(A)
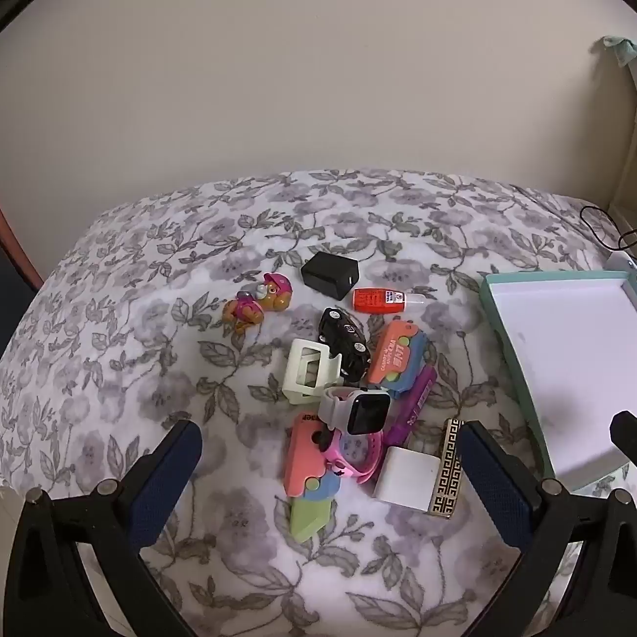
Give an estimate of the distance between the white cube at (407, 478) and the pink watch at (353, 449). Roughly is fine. 2 in
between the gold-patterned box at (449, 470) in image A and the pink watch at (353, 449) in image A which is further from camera the pink watch
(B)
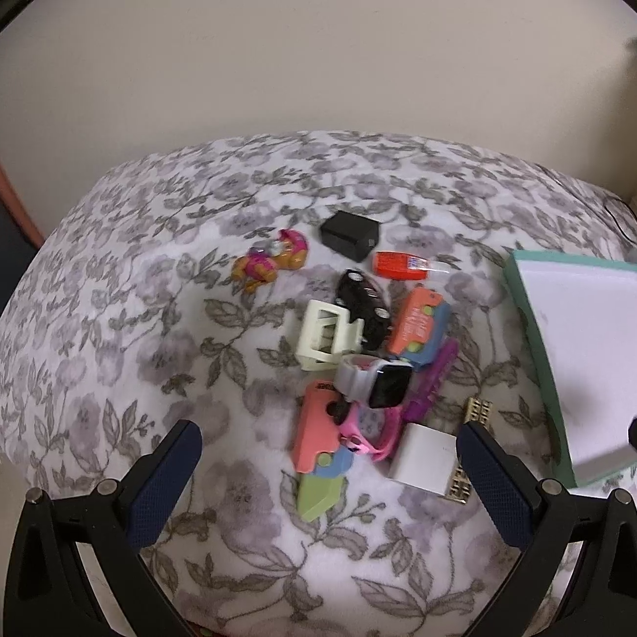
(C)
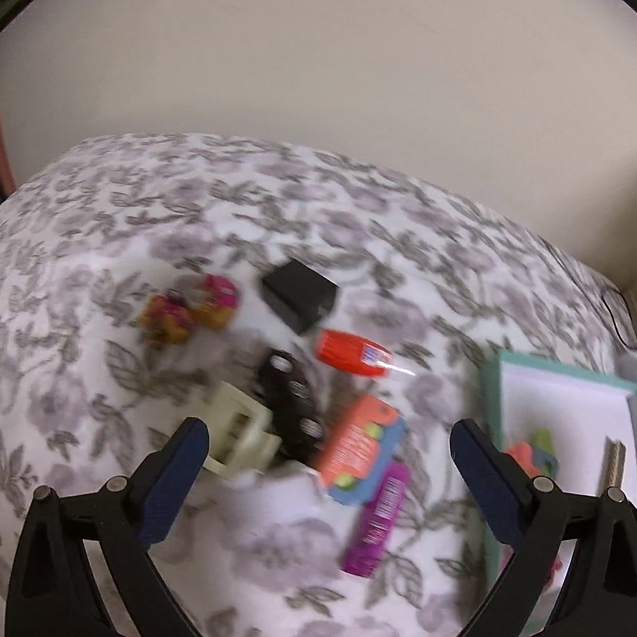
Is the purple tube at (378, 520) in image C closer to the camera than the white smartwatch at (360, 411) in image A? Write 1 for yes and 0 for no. 1
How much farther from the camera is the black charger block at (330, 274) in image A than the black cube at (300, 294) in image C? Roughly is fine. 4 in
